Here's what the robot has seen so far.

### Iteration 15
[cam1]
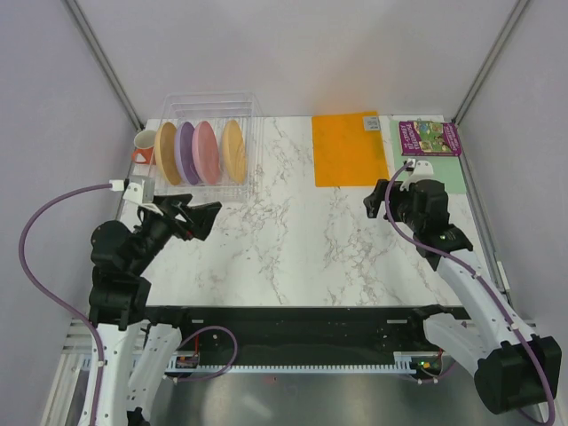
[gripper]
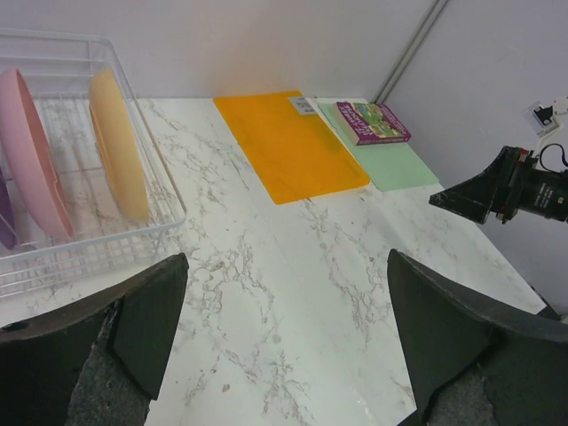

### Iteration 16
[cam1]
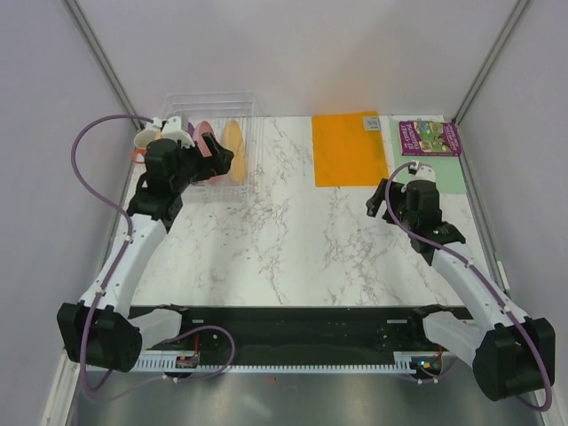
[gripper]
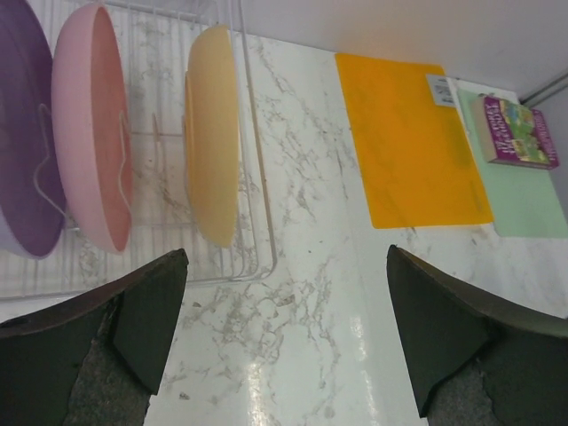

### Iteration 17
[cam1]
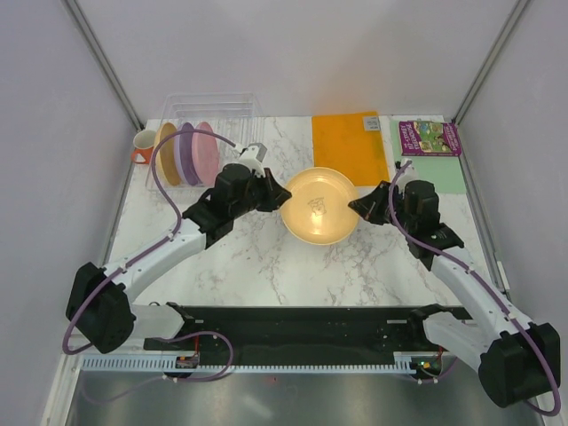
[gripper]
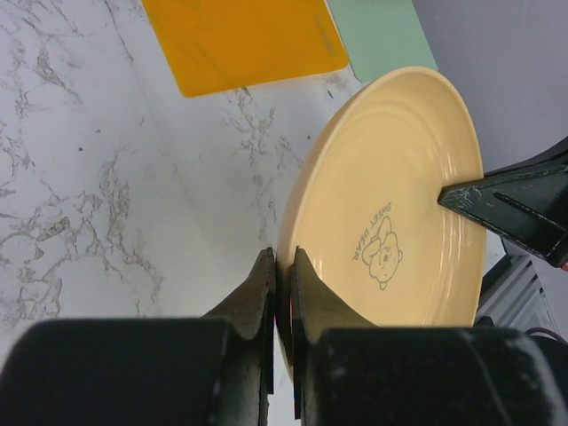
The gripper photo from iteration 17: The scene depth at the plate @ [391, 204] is 0.211m.
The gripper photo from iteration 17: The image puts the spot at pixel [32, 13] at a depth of 0.295m.
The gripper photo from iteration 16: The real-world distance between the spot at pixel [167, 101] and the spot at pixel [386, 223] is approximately 0.346m.
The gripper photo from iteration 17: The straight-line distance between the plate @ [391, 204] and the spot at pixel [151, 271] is 0.216m.
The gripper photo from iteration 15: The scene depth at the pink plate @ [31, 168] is 0.322m.
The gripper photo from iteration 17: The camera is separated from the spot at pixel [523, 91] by 0.584m.
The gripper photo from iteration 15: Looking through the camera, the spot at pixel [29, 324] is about 0.075m away.
